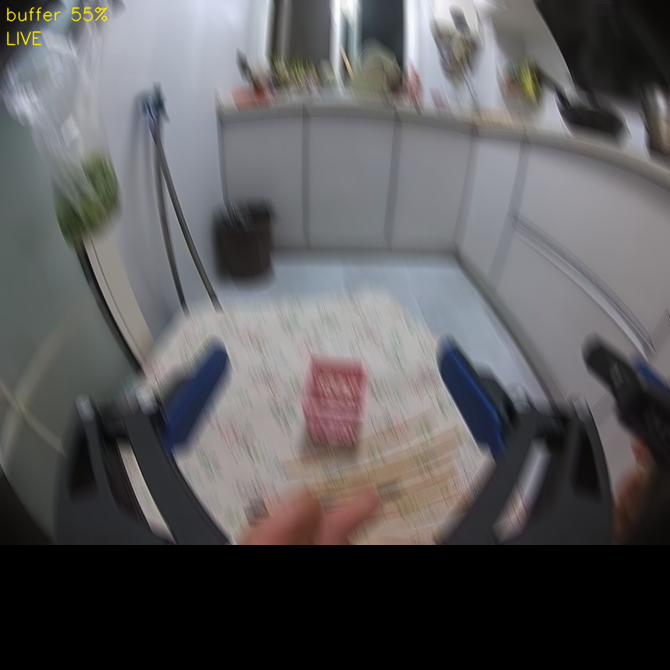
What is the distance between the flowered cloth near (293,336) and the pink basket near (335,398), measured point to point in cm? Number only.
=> 17
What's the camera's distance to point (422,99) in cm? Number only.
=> 135
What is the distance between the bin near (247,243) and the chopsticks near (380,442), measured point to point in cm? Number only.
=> 89
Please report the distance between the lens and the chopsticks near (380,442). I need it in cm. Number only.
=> 31
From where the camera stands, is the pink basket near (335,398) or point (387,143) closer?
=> pink basket near (335,398)
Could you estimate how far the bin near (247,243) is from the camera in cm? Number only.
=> 100
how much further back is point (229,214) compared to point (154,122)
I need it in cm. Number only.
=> 67
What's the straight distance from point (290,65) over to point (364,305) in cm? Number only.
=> 167
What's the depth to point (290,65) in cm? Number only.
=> 129
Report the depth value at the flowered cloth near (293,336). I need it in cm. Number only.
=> 49
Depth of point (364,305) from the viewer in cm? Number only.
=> 56
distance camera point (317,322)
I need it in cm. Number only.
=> 52
